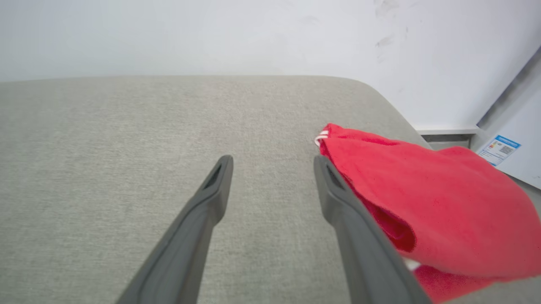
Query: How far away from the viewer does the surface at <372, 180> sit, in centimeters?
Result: 17.0 cm
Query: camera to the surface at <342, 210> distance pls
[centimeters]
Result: 7.8 cm
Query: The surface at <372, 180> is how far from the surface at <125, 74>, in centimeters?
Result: 63.8 cm
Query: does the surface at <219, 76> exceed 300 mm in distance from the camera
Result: Yes
